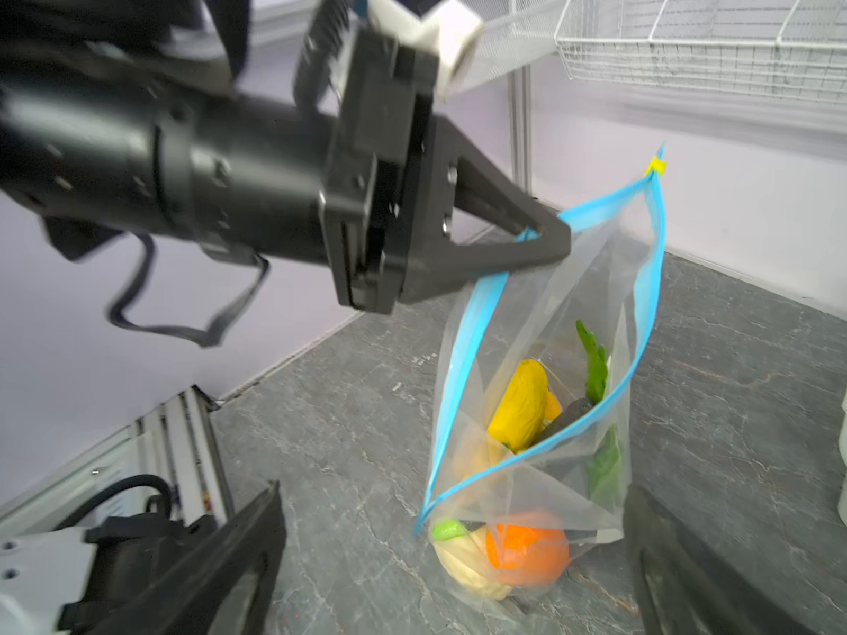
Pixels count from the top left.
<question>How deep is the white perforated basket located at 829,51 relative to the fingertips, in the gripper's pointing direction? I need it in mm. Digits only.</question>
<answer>262</answer>
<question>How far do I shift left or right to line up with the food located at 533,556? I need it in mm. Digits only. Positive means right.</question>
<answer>58</answer>
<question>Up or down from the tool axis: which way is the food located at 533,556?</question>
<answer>down</answer>
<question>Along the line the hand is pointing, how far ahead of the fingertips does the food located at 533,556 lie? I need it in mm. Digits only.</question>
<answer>85</answer>
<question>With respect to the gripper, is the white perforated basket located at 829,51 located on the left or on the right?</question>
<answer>right</answer>
